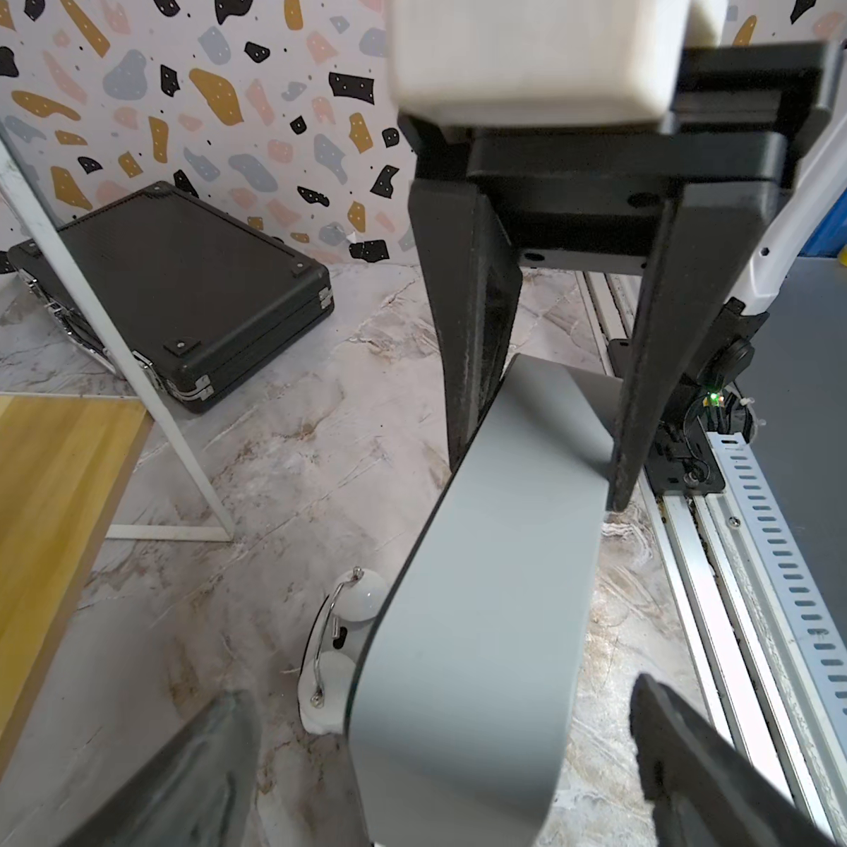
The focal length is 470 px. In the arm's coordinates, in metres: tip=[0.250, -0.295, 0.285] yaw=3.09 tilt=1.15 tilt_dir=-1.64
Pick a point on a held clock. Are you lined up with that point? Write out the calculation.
Held clock: pixel (348, 637)
Going straight down, the gripper lands at: (446, 709)
Error right in the image: about -0.052 m
Error up in the image: about 0.071 m
Image right, in the arm's axes = (cos(yaw), sin(yaw)) = (cos(3.09), sin(3.09)) = (-0.999, 0.052)
Image up, in the arm's axes = (-sin(yaw), cos(yaw)) = (-0.052, -0.999)
Move = error right * image right + error up * image up = -0.052 * (-0.999, 0.052) + 0.071 * (-0.052, -0.999) = (0.048, -0.074) m
Goal = tip + move = (0.250, -0.295) + (0.048, -0.074) = (0.298, -0.369) m
Length of the move = sqrt(0.048^2 + (-0.074)^2) = 0.088 m
Lined up (within 0.02 m)? 0.088 >= 0.02, so no
